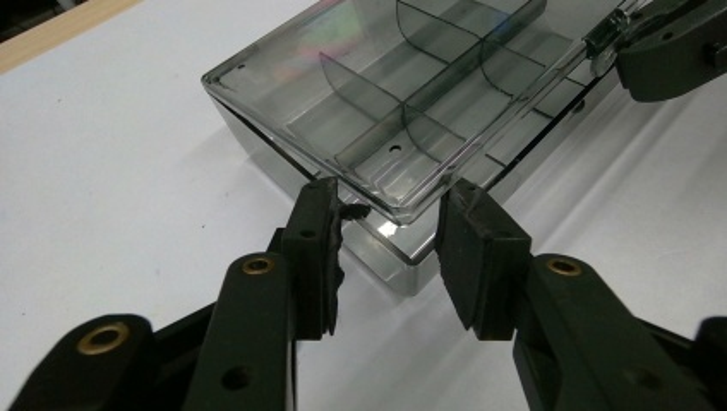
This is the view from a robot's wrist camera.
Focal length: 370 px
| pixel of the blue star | blue star not visible |
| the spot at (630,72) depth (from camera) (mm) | 121 |
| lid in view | yes |
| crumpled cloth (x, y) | no crumpled cloth visible |
